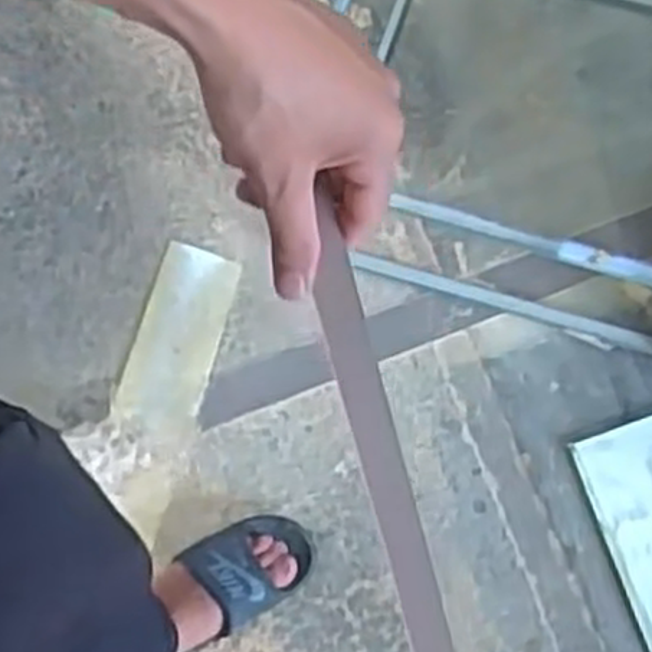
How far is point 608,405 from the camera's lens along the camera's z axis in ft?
4.47

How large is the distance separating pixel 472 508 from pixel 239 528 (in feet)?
0.96

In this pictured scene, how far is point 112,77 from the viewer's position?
1586mm

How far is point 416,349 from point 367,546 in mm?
260

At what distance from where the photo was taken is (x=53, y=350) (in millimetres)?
1469

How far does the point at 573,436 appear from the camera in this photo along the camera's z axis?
4.460 feet

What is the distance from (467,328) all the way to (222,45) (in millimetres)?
1020

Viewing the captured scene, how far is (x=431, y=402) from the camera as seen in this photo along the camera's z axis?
4.593ft

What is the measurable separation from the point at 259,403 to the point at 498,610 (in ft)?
1.31

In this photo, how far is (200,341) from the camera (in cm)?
143.7

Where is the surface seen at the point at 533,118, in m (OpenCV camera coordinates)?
(0.294, -0.294, 1.489)

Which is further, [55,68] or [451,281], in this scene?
[55,68]

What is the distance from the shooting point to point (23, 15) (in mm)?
1620

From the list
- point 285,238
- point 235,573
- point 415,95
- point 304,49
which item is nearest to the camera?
point 304,49

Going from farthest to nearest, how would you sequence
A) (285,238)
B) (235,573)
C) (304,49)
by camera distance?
(235,573)
(285,238)
(304,49)

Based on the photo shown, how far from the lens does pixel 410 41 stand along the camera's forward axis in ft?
5.02

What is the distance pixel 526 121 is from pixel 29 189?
712 millimetres

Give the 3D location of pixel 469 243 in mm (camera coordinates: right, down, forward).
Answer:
(196, -111, 1441)

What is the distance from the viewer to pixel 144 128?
5.076 ft

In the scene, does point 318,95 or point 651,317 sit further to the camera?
point 651,317

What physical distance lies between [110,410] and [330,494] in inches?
12.17

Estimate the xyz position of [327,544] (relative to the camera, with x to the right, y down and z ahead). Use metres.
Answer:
(0.003, 0.275, 1.377)

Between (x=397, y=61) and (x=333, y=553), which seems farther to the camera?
(x=397, y=61)
